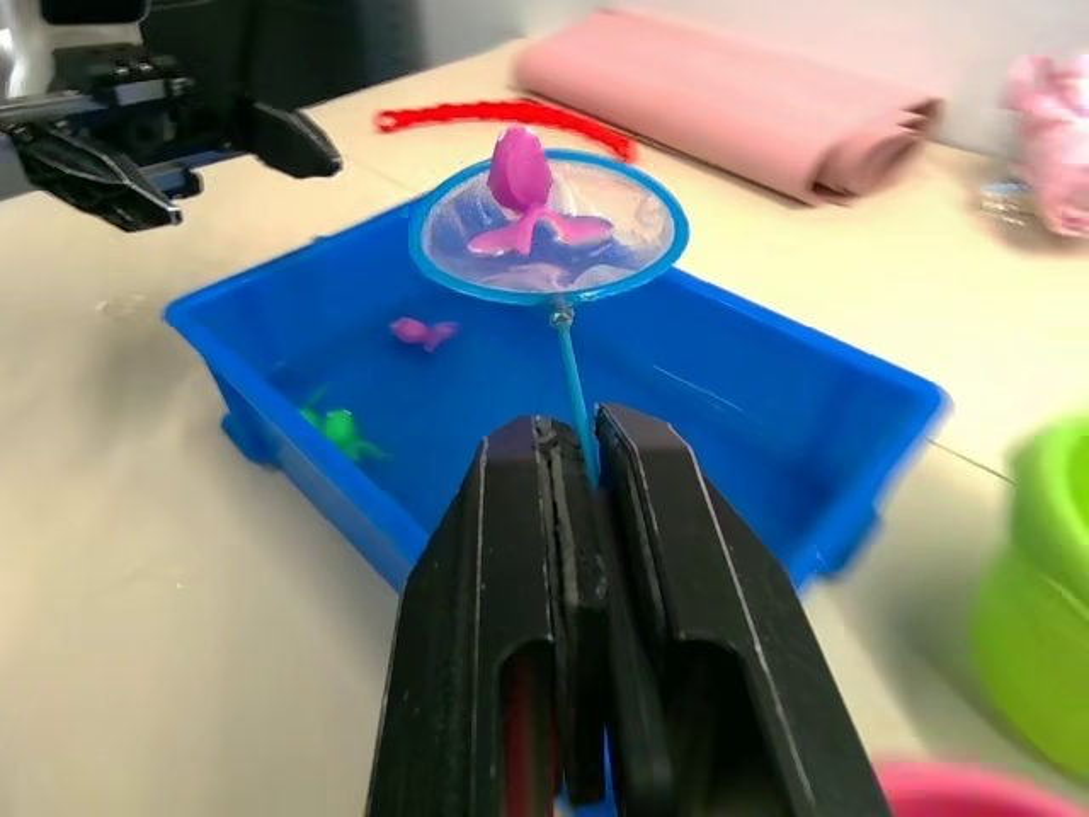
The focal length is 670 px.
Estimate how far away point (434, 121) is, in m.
0.71
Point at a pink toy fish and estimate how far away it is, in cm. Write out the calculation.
Location: (410, 331)
Opposite edges: (391, 331), (450, 338)
Size in the image = √((450 − 391)² + (338 − 331)²) = 59 px
Actual size ≈ 3.3 cm
Depth = focal length × actual size ÷ size in the image = 670 × 3.3 ÷ 59 = 37.5 cm
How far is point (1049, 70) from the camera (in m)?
0.54
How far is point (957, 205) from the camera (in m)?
0.56
